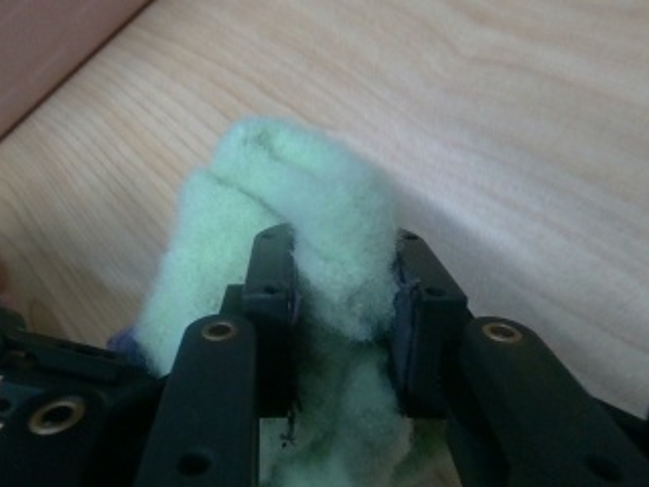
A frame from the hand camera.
Would you say the spot at pixel <447, 45> sits under 11 centimeters away from the camera? Return a boolean. False
Would you say the spot at pixel <593, 226> sits under 7 centimeters away from the camera? Return a boolean. False
Would you say the spot at pixel <197, 374> sits under 13 centimeters away from the camera? Return a boolean. True
Would you say the spot at pixel <577, 291> sits under 5 centimeters away from the camera? Return a boolean. False
Would you say the spot at pixel <499, 220> sits under 9 centimeters away from the camera? Return a boolean. False
Would you say the spot at pixel <59, 262> sits under 8 centimeters away from the camera? Return a boolean. False
Distance from camera to the spot at pixel <276, 29>: does it exceed 10 centimeters? Return a boolean. True
